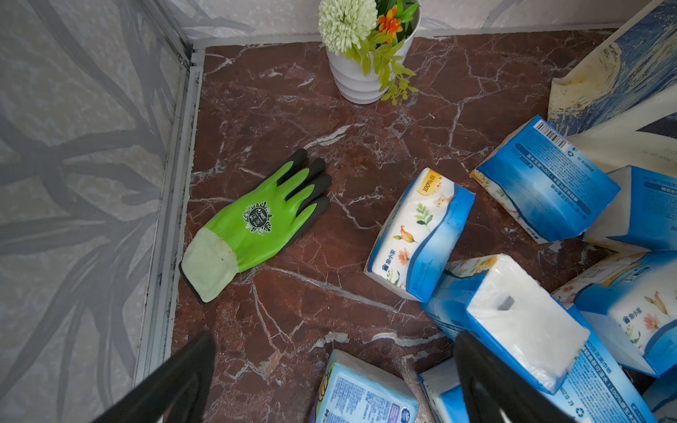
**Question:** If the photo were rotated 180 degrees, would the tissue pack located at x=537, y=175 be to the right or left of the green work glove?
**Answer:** left

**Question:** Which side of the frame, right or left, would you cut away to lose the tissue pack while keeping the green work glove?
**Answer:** right

